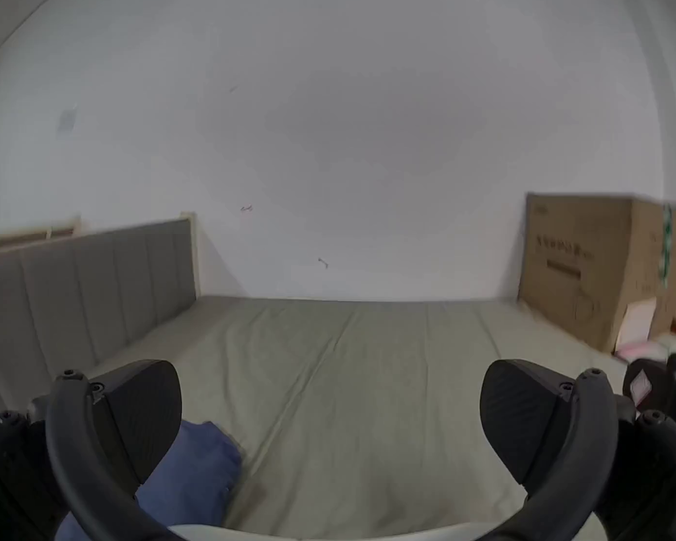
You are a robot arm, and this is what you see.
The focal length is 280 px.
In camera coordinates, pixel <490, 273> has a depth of 115.4 centimeters.
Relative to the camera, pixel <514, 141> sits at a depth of 98.6 centimeters.
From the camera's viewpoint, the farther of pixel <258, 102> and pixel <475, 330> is pixel <258, 102>.
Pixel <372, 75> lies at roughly 94.9 centimeters from the camera.
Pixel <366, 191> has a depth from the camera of 108.6 centimeters.
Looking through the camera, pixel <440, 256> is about 114.3 centimeters away.
